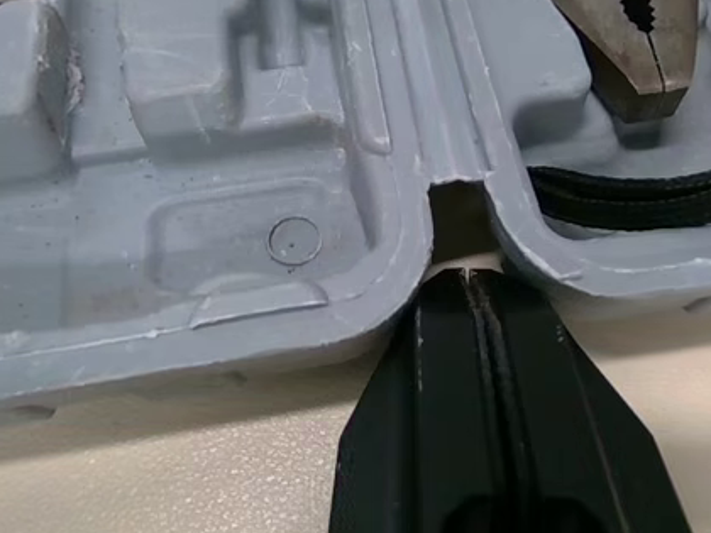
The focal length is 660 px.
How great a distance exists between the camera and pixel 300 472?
0.093 metres

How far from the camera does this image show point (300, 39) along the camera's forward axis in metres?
0.106

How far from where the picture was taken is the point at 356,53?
0.095 m

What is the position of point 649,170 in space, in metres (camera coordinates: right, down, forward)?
(0.046, -0.015, 0.098)

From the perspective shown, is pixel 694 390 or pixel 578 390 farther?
pixel 694 390

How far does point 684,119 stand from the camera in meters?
0.100

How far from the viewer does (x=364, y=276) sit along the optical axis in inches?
3.17

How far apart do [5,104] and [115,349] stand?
1.72 inches

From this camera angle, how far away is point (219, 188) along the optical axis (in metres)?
0.101

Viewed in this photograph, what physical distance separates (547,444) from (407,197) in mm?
36

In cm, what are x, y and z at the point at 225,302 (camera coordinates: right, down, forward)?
(-1.5, 0.4, 8.0)

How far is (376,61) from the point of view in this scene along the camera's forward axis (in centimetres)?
9.6

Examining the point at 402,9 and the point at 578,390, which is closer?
the point at 578,390

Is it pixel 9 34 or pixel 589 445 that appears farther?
pixel 9 34

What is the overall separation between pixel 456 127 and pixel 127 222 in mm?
50

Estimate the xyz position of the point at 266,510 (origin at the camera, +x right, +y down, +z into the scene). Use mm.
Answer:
(-12, 33, 92)

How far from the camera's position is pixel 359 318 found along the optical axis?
7.8 cm

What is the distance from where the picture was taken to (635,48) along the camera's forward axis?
96mm

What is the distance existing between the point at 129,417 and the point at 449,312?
0.049 m

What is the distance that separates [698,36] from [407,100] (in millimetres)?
49

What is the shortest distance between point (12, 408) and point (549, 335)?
0.210 ft
